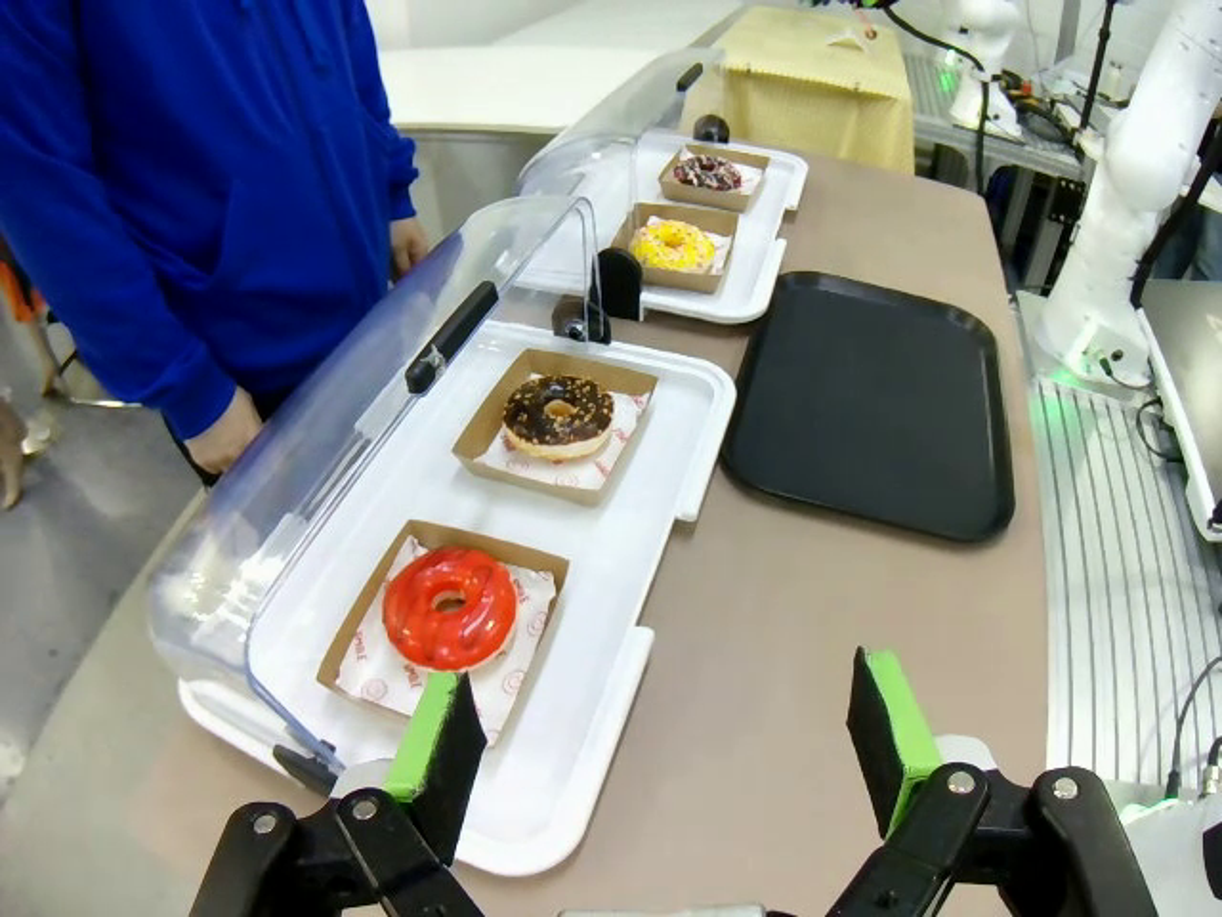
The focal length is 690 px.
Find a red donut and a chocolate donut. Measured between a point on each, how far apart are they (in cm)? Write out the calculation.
Red donut: at (451, 606), depth: about 45.6 cm
Chocolate donut: at (558, 415), depth: about 58.1 cm
Difference in the image plane: about 15.3 cm
Depth difference = 58.1 - 45.6 = 12.5 cm
Distance = sqrt(difference in the image plane^2 + depth difference^2) = sqrt(15.3^2 + 12.5^2) = 19.8 cm
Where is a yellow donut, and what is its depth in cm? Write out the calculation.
Location: (673, 247)
Edge pixels: (633, 240), (712, 250)
Span in pixels = sqrt((712 - 633)^2 + (250 - 240)^2) = 80 px
Real span: about 9.1 cm
Depth = focal length * real span / span in pixels = 690 * 9.1 / 80 = 78.5 cm
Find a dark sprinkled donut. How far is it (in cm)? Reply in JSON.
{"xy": [715, 172], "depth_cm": 88.2}
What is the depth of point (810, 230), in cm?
84.9
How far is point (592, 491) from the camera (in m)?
0.524
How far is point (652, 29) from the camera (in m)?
1.656
